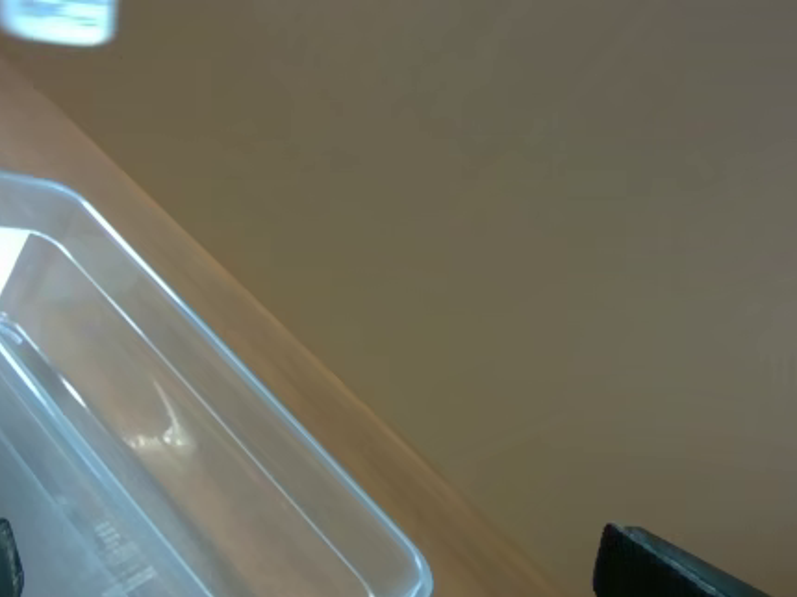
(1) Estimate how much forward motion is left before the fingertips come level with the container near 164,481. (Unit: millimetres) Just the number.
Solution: 228
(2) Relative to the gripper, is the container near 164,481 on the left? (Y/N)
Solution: Y
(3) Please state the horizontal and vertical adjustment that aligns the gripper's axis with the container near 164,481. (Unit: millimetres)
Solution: left 101 and down 167
